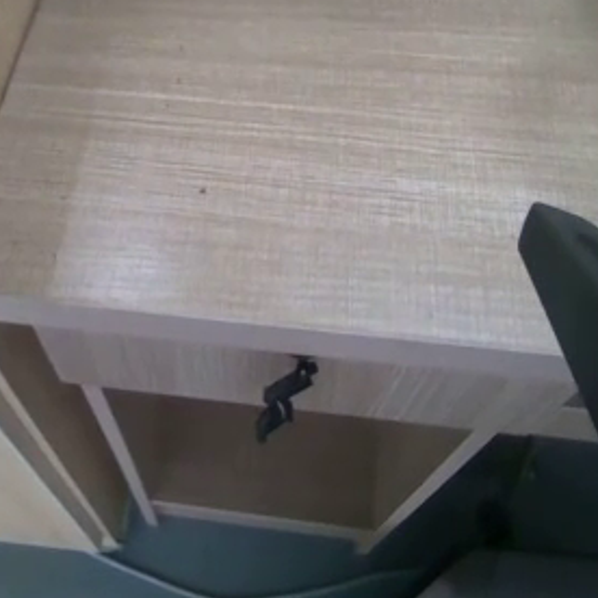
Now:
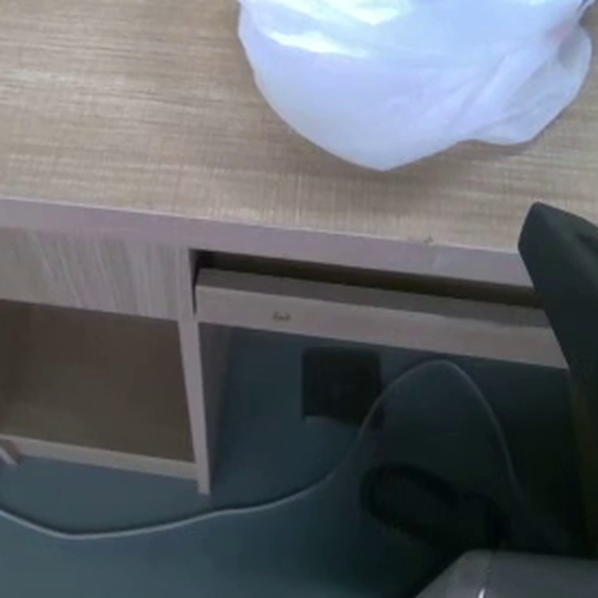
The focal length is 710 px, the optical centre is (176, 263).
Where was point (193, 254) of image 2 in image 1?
hidden
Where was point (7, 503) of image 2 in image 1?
[153, 570]
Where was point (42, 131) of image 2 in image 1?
[453, 256]
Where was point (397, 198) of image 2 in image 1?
out of view
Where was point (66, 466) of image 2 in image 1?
[210, 528]
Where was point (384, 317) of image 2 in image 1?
out of view
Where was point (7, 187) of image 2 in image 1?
[439, 329]
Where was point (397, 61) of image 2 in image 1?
out of view
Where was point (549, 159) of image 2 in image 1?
out of view
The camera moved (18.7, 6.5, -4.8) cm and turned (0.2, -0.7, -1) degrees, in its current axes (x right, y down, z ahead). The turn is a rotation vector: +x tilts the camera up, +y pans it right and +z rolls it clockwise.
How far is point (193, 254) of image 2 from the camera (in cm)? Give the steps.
Same point in image 1: hidden, so can't triangulate
Estimated depth ≈ 37.2 cm
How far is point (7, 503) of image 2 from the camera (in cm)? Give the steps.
Same point in image 1: (153, 570)
Lens distortion: small
Corrected for the turn = (153, 570) rotated by (-0.2, 0.7, 1) degrees = (156, 572)
Shift in x = 156 - 7 = 149 px
Pixels from centre = 156 - 176 = -20 px
Depth = (focal length × move right - pixels from centre × move ahead) / shift = (710 × 18.7 - (-20) × (-4.8)) / 149 = (13277 - 96) / 149 = 13181 / 149 = 88.5 cm
